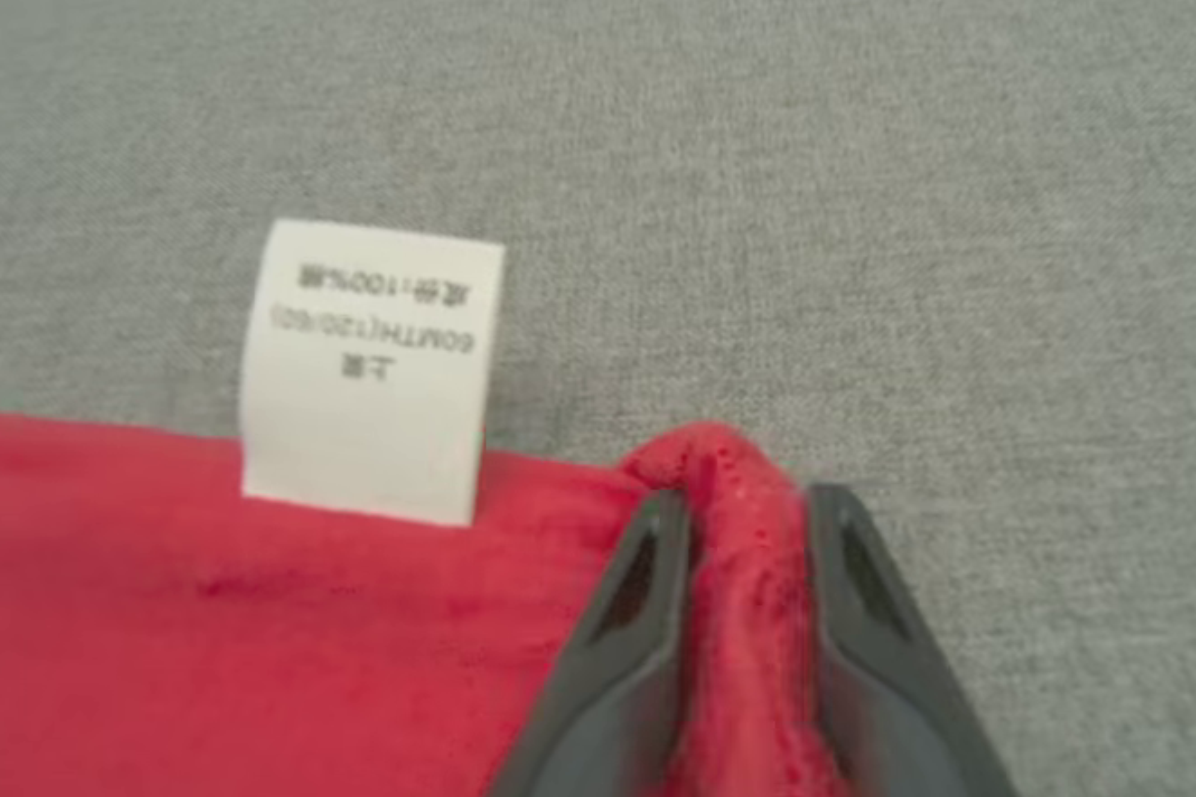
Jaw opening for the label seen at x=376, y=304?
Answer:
Roughly 2.6 centimetres
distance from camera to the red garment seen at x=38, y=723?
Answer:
Roughly 9.1 centimetres
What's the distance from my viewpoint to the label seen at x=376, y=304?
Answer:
Roughly 9.4 centimetres
